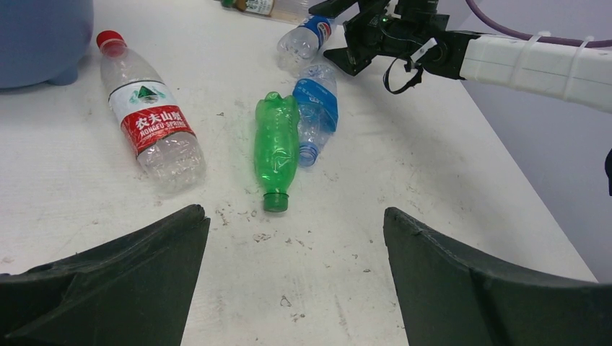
Prompt: Sorting by position in the frame with the highest in the image listed first, which of the green bottle at (277, 114) or the red cap at (109, 35) comes first?
Response: the red cap

Prompt: Which direction, left or right as seen in the image, should the red-labelled bottle at (160, 135) be nudged to get it closer to the green bottle at (277, 114)?
Response: right

Prompt: A tool is carried from the red-labelled bottle at (160, 135) straight over to the green bottle at (277, 114). Does it head right or left in the picture?
Response: right

